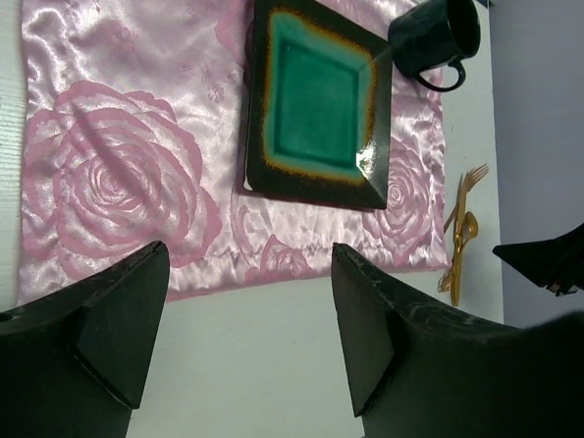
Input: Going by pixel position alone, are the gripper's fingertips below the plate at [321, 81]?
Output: Yes.
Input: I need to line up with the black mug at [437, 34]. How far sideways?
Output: The lateral offset of the black mug at [437, 34] from the gripper fingertips is 21.6 centimeters right.
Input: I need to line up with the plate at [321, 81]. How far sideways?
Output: The lateral offset of the plate at [321, 81] from the gripper fingertips is 6.8 centimeters right.
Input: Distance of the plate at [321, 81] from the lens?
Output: The plate at [321, 81] is at a depth of 42.3 centimeters.
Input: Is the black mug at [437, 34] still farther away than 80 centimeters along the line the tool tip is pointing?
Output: No
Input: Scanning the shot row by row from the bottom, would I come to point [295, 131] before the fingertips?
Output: No.
